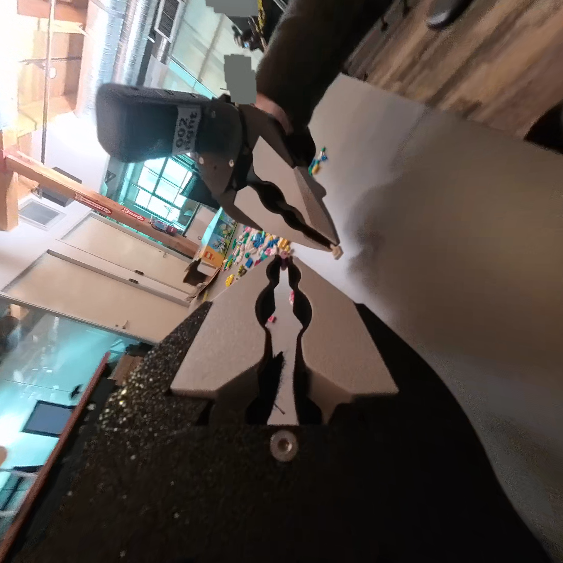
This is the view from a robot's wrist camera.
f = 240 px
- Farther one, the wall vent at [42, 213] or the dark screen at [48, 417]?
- The wall vent
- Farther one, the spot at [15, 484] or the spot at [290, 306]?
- The spot at [15, 484]
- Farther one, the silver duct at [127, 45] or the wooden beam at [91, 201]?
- The silver duct
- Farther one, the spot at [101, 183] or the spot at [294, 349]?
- The spot at [101, 183]
